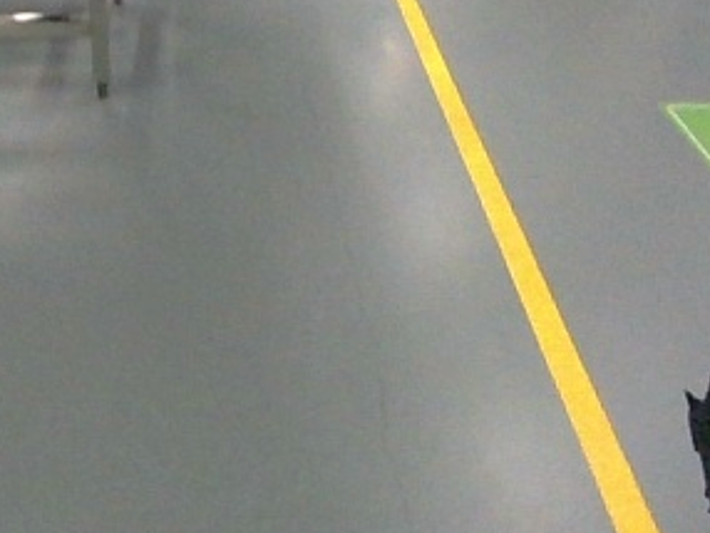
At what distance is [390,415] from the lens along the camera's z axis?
1.53 meters

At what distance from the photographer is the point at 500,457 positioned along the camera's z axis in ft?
4.87

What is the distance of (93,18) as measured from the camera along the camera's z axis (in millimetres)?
2136

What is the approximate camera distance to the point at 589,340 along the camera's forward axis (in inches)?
67.42

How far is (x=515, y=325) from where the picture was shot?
5.654ft

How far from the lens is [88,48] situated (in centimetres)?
246.7
